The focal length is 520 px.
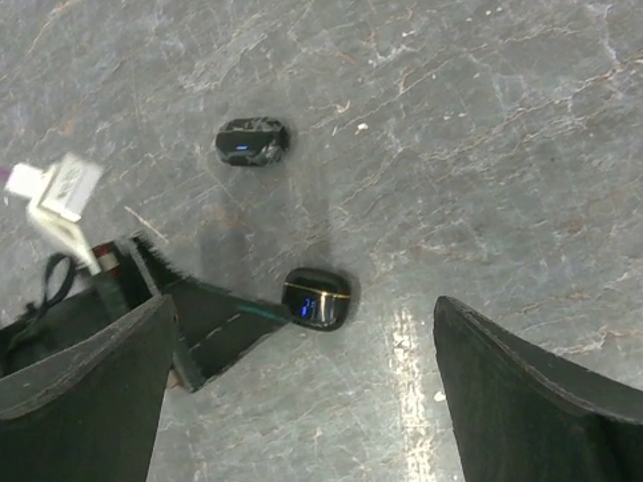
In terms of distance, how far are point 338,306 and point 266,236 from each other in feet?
0.313

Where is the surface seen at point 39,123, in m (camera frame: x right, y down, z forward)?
(-0.324, -0.135, 0.585)

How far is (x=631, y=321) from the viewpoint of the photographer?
1.012 ft

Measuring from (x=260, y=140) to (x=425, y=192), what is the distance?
0.136m

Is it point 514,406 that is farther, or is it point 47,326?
point 47,326

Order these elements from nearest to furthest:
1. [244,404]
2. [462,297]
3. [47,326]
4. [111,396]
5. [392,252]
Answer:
1. [111,396]
2. [47,326]
3. [462,297]
4. [392,252]
5. [244,404]

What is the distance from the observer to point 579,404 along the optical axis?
7.6 cm

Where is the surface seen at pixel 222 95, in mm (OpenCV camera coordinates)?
(-89, -131, 464)

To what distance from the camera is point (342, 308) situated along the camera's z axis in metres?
0.375

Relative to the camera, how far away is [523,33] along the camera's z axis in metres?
0.350

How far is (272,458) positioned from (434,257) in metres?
0.204

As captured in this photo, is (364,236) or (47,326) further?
(364,236)

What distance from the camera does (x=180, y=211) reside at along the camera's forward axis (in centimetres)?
47.6

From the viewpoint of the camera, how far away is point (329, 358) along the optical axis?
0.395 metres

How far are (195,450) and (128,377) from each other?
374 mm

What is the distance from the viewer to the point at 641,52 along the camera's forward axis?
317 millimetres

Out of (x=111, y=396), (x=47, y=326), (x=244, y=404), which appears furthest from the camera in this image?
(x=244, y=404)

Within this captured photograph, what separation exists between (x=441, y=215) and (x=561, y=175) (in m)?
0.080

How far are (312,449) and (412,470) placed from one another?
0.256 feet

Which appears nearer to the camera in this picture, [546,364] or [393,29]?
[546,364]

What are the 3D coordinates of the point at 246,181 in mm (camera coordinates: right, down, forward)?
(-64, -51, 444)

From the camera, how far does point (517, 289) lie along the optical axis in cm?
33.9

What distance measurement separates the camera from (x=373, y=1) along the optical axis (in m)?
0.404
